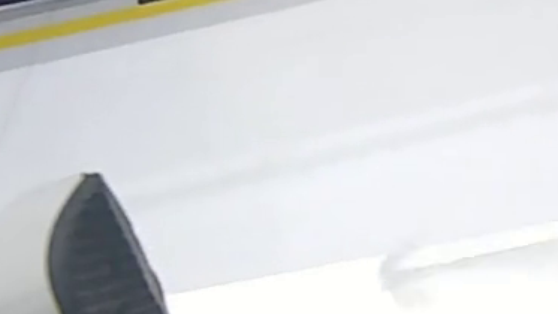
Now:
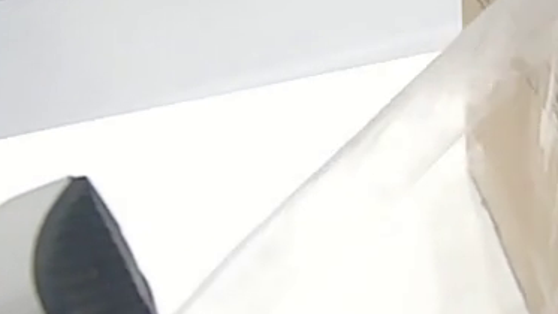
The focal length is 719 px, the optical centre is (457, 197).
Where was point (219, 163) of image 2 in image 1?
out of view
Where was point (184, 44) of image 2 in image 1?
[328, 84]
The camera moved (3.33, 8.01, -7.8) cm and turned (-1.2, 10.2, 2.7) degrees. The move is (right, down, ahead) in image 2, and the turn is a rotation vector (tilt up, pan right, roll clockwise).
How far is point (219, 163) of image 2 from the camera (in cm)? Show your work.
Match in image 1: out of view, so can't triangulate
Depth by eye: about 36.4 cm
